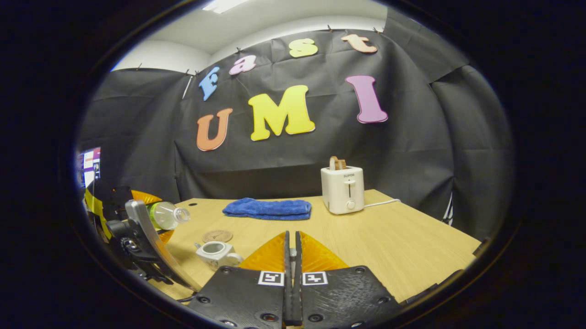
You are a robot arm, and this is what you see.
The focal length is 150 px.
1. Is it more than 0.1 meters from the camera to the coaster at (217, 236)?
yep
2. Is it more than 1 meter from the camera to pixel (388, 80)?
nope
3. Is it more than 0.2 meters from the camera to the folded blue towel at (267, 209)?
yep
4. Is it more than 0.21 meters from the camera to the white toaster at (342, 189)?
yep
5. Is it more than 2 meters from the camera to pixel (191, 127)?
nope
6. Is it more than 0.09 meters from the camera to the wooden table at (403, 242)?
yep
